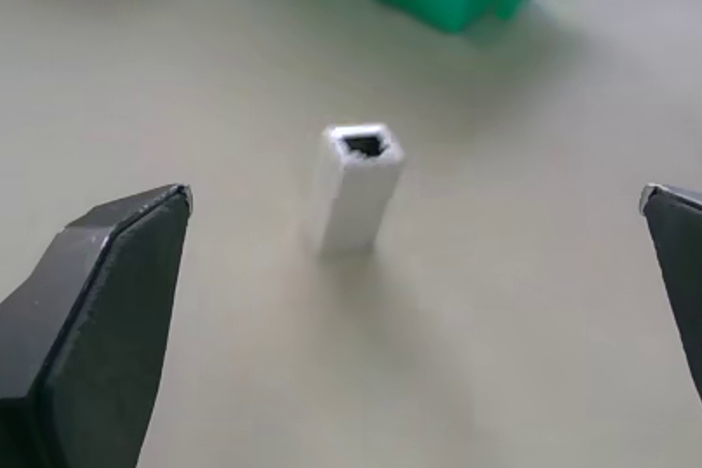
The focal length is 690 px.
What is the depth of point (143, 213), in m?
0.088
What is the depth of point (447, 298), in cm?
20.5
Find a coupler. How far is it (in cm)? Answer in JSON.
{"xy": [360, 190], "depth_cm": 19.0}
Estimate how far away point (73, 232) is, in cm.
7.9
